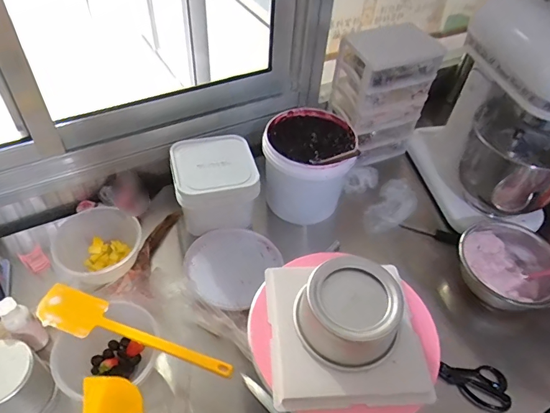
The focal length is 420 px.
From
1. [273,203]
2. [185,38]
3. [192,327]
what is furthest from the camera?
[185,38]

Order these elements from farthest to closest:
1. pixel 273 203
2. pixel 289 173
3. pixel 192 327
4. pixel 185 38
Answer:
pixel 185 38 > pixel 273 203 > pixel 289 173 > pixel 192 327

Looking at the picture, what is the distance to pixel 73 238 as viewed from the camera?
849 millimetres

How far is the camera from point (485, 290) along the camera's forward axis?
80.0 cm

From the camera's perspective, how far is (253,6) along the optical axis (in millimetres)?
1802

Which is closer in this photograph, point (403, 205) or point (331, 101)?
point (403, 205)

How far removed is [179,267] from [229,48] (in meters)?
1.42

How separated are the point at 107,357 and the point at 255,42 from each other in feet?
5.05

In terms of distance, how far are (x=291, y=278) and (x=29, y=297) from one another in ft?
1.69

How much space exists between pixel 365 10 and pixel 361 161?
1.183 feet

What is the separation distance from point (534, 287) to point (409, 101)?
1.586 feet

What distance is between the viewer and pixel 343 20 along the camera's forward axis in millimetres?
1011

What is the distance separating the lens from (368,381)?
0.59 m

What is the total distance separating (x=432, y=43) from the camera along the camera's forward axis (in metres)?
0.93

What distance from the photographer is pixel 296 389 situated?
0.59 m

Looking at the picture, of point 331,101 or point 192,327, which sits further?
point 331,101

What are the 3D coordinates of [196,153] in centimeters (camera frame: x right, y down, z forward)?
(-16.4, -11.0, 89.0)

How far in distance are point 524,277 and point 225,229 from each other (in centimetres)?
60.0

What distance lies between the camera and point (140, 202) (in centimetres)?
93.3

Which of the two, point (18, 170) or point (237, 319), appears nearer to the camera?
point (237, 319)

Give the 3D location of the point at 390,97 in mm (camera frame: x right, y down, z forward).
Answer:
(265, -250, 972)

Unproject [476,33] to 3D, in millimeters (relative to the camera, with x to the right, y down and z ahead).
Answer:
(432, -369, 907)

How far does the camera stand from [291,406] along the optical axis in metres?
0.58
